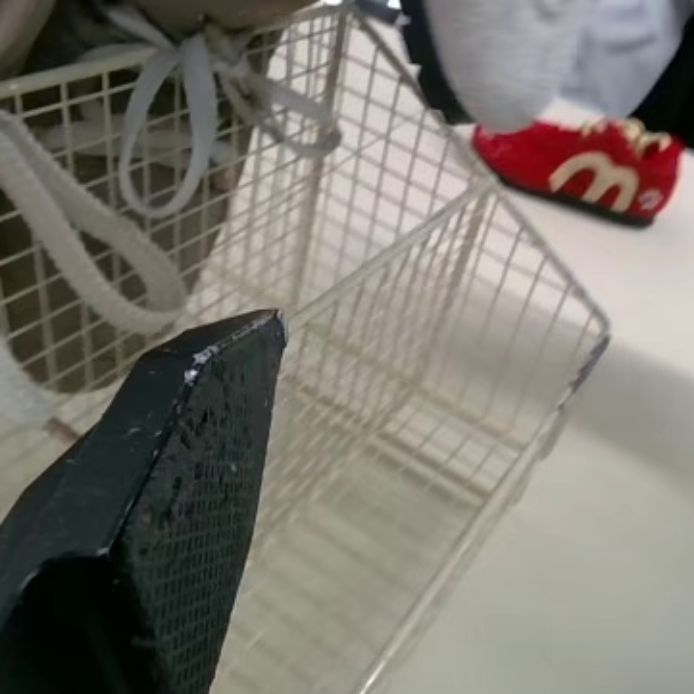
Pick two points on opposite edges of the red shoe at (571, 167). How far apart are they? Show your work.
Real size ≈ 6.0 cm
Edges: (561, 201), (585, 126)
Size in pixels = √((585 - 561)² + (201 - 126)²) = 79 px
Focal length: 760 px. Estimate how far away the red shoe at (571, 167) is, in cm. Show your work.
Depth = focal length × real size / size in pixels = 760 × 6.0 / 79 = 57.7 cm
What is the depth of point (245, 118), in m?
0.243
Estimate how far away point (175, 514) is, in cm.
6.5
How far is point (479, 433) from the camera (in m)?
0.375
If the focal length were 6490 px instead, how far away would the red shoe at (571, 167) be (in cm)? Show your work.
Depth = focal length × real size / size in pixels = 6490 × 6.0 / 79 = 492.9 cm
